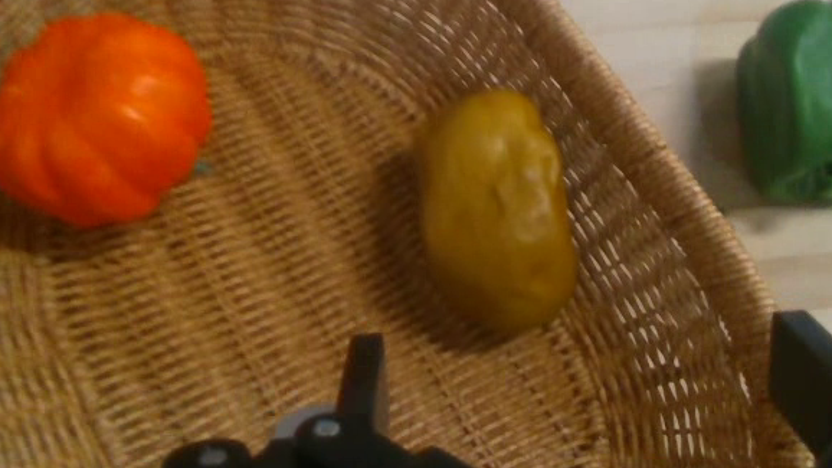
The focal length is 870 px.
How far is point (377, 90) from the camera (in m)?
0.39
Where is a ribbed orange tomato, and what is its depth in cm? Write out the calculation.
Pixel: (92, 117)
Opposite edges: (55, 218), (141, 20)
Size in pixels = sqrt((141 - 55)^2 + (218 - 20)^2) = 216 px
Physical size: about 8.0 cm
Distance = focal length * physical size / size in pixels = 870 * 8.0 / 216 = 32.2 cm
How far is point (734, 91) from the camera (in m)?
0.41
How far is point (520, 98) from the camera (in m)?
0.33
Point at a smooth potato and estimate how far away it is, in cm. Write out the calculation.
Pixel: (498, 212)
Opposite edges: (476, 93), (513, 335)
Size in pixels = sqrt((513 - 476)^2 + (335 - 93)^2) = 245 px
Physical size: about 9.3 cm
Distance = focal length * physical size / size in pixels = 870 * 9.3 / 245 = 33.0 cm
